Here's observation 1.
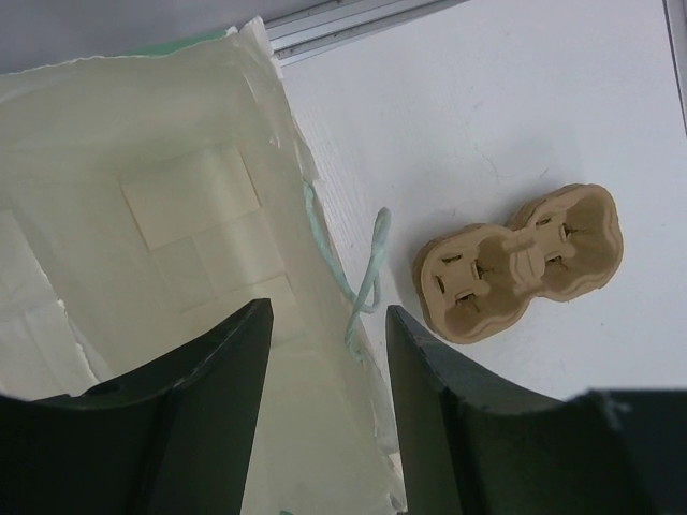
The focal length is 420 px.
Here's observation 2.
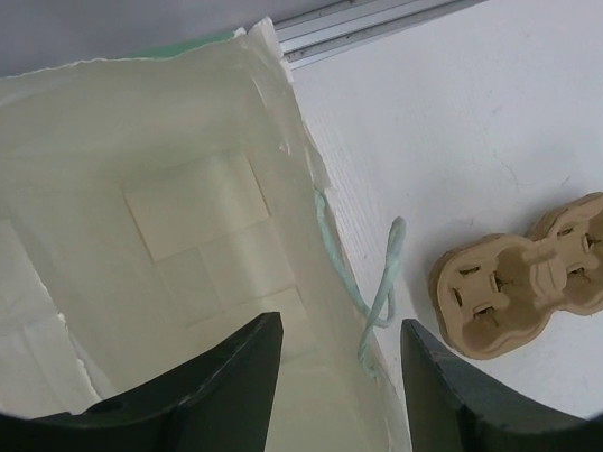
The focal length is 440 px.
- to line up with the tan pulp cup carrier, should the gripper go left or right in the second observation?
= right
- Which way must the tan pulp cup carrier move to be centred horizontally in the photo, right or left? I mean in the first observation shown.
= left
